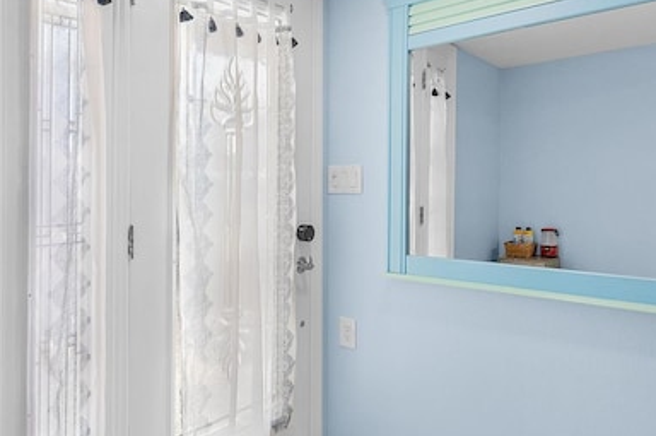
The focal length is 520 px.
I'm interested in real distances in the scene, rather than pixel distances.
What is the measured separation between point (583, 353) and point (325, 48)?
162 cm

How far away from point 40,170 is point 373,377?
168cm

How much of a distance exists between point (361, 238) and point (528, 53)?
98cm

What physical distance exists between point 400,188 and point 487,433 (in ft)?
3.25

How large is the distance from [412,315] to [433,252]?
0.29m

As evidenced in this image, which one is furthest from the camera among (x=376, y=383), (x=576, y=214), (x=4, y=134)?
(x=376, y=383)

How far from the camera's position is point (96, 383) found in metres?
1.55

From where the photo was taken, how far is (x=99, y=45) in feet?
4.90

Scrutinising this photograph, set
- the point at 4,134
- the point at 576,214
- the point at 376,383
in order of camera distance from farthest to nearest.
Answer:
1. the point at 376,383
2. the point at 576,214
3. the point at 4,134

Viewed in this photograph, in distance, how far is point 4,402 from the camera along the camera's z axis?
4.38 ft

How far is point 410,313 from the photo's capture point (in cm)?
230

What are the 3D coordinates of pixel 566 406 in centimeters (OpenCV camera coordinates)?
(79, 64, 197)

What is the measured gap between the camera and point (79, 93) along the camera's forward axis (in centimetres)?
146

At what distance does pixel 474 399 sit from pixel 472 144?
3.23 feet

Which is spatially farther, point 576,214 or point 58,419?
point 576,214

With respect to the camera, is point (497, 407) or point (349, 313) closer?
point (497, 407)

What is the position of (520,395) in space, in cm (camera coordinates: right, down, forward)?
(68, 64, 206)

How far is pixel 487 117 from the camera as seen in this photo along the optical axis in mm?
2112

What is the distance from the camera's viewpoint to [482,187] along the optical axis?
6.99 feet

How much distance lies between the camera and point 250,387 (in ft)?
6.82

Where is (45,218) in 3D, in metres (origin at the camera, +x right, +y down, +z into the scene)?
(-0.82, 0.00, 1.39)

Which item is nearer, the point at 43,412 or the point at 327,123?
the point at 43,412

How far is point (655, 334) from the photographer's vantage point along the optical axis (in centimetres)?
181
